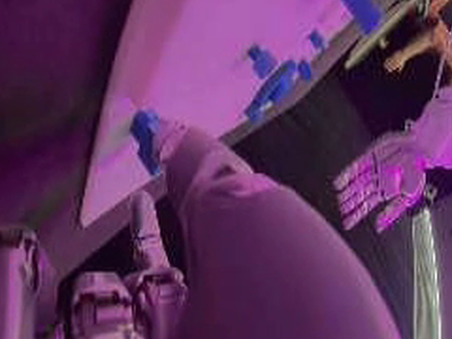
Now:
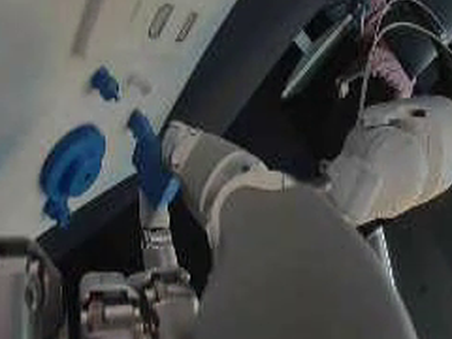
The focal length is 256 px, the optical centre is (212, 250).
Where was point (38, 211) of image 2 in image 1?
[240, 112]
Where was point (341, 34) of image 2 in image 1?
[405, 13]
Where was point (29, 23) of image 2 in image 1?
[329, 3]
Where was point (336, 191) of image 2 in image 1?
[421, 139]
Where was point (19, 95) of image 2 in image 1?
[300, 32]
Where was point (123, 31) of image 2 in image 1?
[337, 15]
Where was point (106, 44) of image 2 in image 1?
[330, 20]
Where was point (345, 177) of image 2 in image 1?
[428, 131]
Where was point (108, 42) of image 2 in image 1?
[330, 19]
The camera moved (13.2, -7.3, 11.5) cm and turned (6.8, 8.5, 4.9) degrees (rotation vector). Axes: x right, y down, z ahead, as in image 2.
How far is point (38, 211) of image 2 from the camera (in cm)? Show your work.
Match in image 1: (240, 112)
Lens distortion: too large to triangulate
Depth by eye ≈ 19.5 cm
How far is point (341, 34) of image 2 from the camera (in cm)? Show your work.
Match in image 1: (405, 13)
Lens distortion: too large to triangulate
Depth by eye ≈ 112.9 cm
